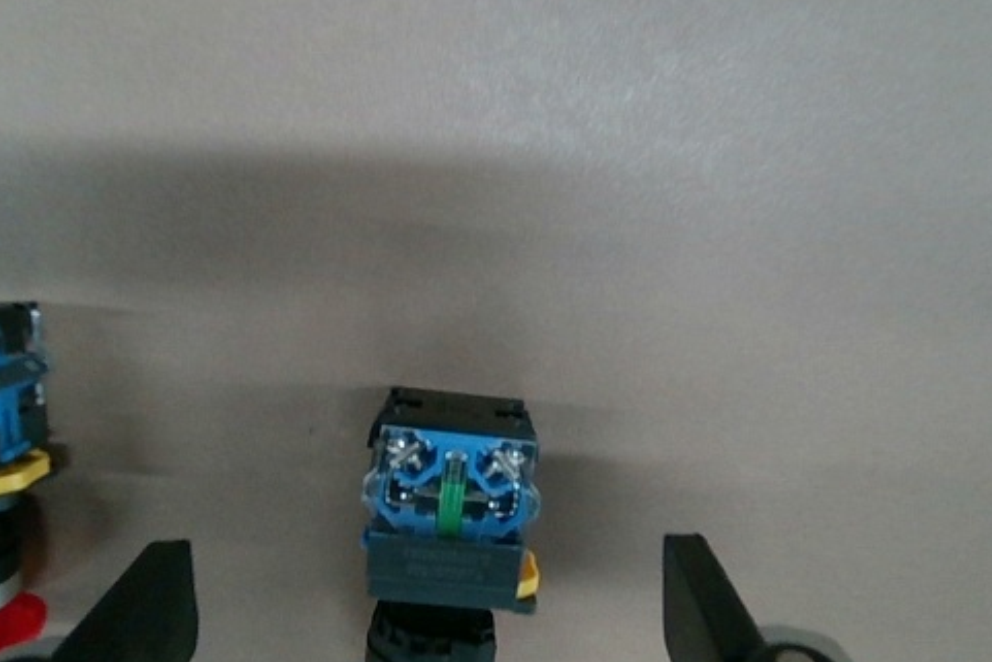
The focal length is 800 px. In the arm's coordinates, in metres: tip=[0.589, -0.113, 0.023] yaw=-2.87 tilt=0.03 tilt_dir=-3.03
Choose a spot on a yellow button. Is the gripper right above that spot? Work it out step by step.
Yellow button: at (446, 566)
Where the gripper would land: (430, 529)
Offset right in the picture ≈ 0.003 m
Offset up in the picture ≈ -0.008 m
Picture right, in the arm's axes = (cos(yaw), sin(yaw)) = (cos(-2.87), sin(-2.87)) = (-0.963, -0.268)
Picture up, in the arm's axes = (-sin(yaw), cos(yaw)) = (0.268, -0.963)
Move = offset right × picture right + offset up × picture up = 0.003 × (-0.963, -0.268) + (-0.008) × (0.268, -0.963) = (-0.005, 0.007) m
New position = tip + move = (0.589, -0.113) + (-0.005, 0.007) = (0.584, -0.106) m
Length of the move = √((-0.005)² + 0.007²) = 0.009 m
Lined up (within 0.02 m)? 0.009 < 0.02, so yes
